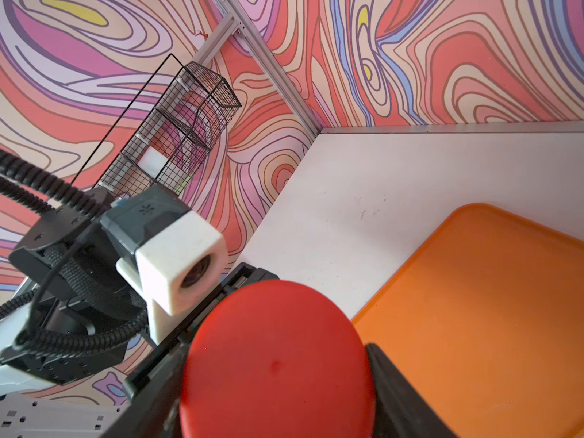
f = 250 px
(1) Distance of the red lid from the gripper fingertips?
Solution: approximately 2.3 centimetres
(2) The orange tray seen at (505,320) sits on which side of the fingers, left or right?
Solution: right
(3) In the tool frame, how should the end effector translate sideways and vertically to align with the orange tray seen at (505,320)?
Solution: right by 27.6 centimetres / down by 15.2 centimetres
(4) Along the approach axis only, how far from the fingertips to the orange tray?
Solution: approximately 15.8 centimetres
